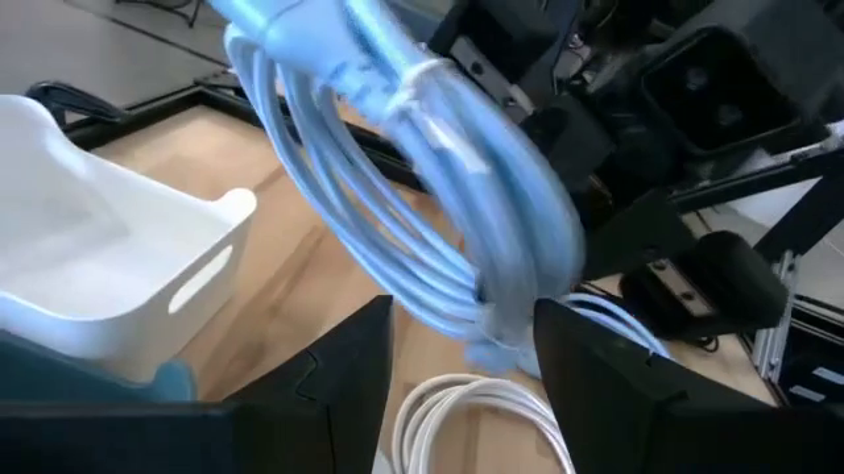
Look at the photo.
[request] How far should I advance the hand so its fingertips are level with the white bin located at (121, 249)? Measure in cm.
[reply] ~19.7 cm
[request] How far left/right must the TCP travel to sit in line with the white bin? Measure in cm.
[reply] left by 23.8 cm
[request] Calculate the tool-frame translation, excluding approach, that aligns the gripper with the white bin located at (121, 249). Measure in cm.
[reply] left by 23.8 cm and down by 5.9 cm
